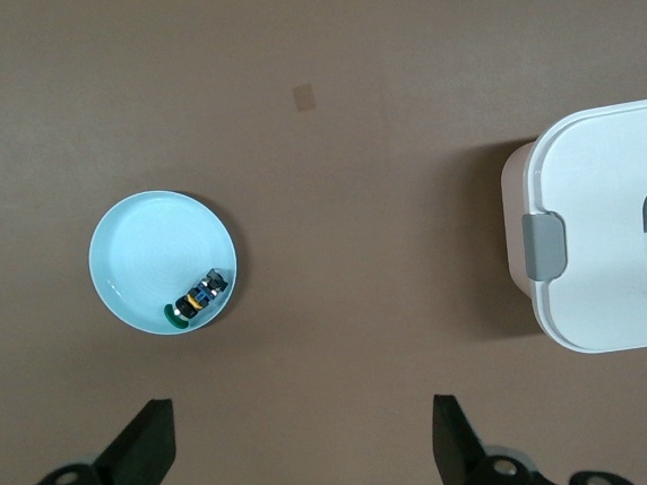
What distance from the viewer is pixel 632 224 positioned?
1.338 feet

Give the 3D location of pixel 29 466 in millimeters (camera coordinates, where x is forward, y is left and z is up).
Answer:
(623, 412, -315)

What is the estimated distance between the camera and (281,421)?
1.993 feet

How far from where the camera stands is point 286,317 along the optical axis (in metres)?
0.583

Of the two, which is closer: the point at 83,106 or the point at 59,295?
the point at 83,106

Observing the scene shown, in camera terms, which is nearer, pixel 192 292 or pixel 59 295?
pixel 192 292

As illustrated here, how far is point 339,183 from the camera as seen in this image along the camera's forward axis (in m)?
0.555

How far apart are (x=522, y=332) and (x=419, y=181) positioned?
0.817 feet

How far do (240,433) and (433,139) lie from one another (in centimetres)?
47.4

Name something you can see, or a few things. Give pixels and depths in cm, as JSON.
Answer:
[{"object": "light blue plate", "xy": [144, 245], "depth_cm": 56.7}]

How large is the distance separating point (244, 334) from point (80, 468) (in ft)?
1.593

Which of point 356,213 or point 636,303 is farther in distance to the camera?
point 356,213

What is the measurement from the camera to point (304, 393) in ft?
1.970

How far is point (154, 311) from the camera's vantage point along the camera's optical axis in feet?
1.893

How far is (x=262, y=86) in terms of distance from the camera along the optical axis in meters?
0.537

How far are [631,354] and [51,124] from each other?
818 mm

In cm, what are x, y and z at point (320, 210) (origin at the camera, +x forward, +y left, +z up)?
(56.1, 0.3, 4.0)

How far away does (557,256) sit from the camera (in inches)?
16.24
